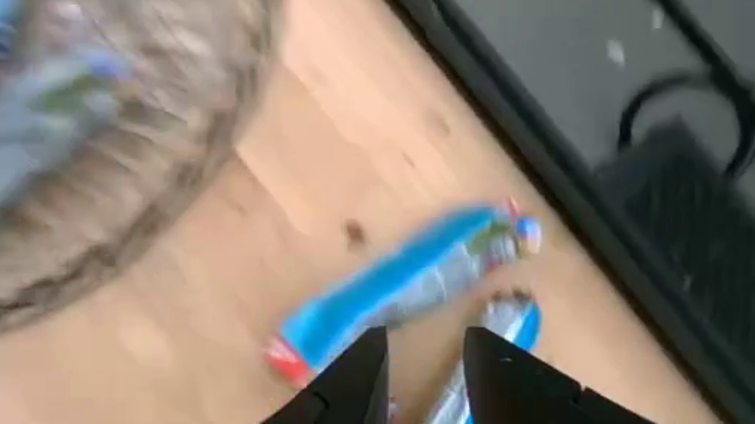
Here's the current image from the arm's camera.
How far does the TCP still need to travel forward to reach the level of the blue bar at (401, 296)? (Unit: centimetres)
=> 9.5 cm
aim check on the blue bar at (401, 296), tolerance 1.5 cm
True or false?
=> False
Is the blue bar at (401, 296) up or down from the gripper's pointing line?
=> Down
